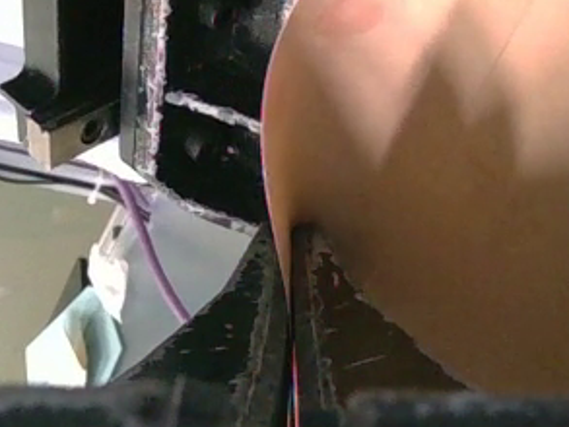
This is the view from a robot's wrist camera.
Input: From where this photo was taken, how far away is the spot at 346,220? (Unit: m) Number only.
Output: 0.137
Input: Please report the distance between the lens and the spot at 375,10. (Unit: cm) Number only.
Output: 12.2
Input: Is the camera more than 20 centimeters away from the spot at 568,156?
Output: no
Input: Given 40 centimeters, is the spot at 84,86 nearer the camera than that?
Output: yes
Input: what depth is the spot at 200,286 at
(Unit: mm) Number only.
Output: 760
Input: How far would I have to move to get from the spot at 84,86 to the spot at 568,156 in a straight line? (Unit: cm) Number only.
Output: 8.7
